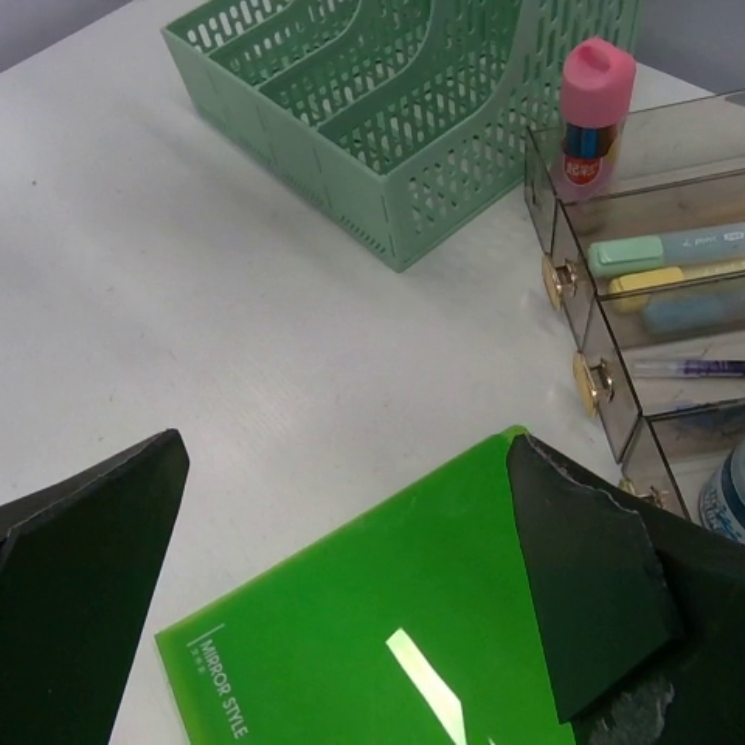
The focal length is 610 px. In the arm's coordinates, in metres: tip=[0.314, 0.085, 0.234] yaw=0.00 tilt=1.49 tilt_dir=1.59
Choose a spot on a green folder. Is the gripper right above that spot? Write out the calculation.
Green folder: pixel (393, 632)
Where the gripper would land: (415, 637)
Error right in the picture ≈ -0.012 m
Error up in the picture ≈ 0.002 m
Picture right, in the arm's axes = (cos(yaw), sin(yaw)) = (cos(0.00), sin(0.00)) = (1.000, 0.000)
Picture up, in the arm's axes = (-sin(yaw), cos(yaw)) = (0.000, 1.000)
Move = error right * picture right + error up * picture up = -0.012 * (1.000, 0.000) + 0.002 * (0.000, 1.000) = (-0.012, 0.002) m
Goal = tip + move = (0.314, 0.085) + (-0.012, 0.002) = (0.302, 0.087) m
Distance to move = sqrt((-0.012)^2 + 0.002^2) = 0.012 m
Lined up (within 0.02 m)? 0.012 < 0.02, so yes
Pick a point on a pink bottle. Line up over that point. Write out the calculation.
Pink bottle: pixel (599, 70)
Where the gripper would land: (415, 637)
Error right in the picture ≈ 0.128 m
Error up in the picture ≈ 0.281 m
Picture right, in the arm's axes = (cos(yaw), sin(yaw)) = (cos(0.00), sin(0.00)) = (1.000, 0.000)
Picture up, in the arm's axes = (-sin(yaw), cos(yaw)) = (0.000, 1.000)
Move = error right * picture right + error up * picture up = 0.128 * (1.000, 0.000) + 0.281 * (0.000, 1.000) = (0.128, 0.281) m
Goal = tip + move = (0.314, 0.085) + (0.128, 0.281) = (0.442, 0.366) m
Distance to move = sqrt(0.128^2 + 0.281^2) = 0.309 m
Lined up already (within 0.02 m)? 0.309 >= 0.02, so no
